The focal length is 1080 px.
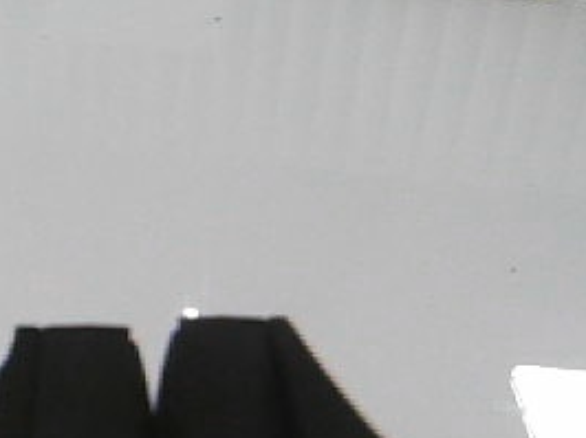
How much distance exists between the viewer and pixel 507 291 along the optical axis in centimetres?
50.5

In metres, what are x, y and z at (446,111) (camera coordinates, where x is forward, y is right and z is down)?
(0.665, 0.090, -0.065)

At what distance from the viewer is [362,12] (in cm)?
79.4

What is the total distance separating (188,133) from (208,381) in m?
0.495

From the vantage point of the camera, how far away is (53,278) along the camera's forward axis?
46.0cm

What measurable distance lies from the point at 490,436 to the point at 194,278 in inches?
5.34

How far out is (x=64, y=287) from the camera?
457 millimetres

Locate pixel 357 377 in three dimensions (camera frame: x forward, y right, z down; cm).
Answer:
(43.6, 2.4, 6.0)

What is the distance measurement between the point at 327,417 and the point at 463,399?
34.7cm

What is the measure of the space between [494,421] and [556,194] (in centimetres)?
19.6

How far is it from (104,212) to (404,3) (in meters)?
0.389

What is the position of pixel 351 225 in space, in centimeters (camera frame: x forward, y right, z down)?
(53.4, 2.7, 0.3)

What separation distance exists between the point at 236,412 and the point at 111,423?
0.46 inches

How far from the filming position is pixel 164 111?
24.24 inches

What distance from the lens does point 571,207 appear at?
58.0 cm

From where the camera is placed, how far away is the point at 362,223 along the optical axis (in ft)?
1.765

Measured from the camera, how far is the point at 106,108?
0.609m

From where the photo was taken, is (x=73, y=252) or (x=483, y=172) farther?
(x=483, y=172)

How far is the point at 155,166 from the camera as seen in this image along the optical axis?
1.833 feet
